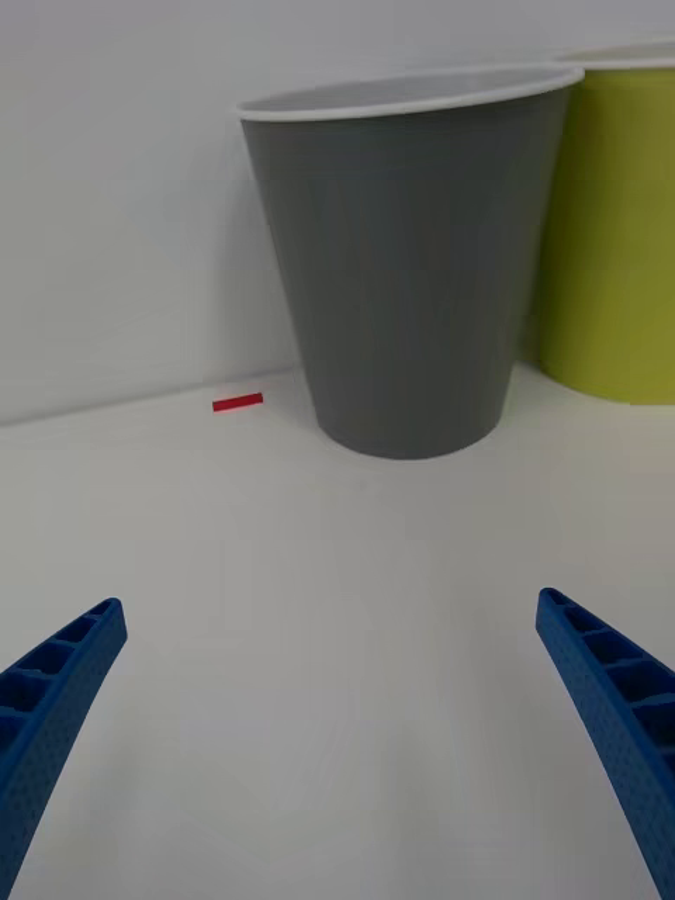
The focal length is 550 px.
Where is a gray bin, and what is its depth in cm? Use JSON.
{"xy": [407, 283], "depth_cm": 32.0}
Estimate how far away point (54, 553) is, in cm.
36.7
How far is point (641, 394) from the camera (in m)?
0.43
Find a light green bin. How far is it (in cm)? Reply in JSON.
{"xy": [620, 238], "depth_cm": 36.9}
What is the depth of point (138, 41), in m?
0.37
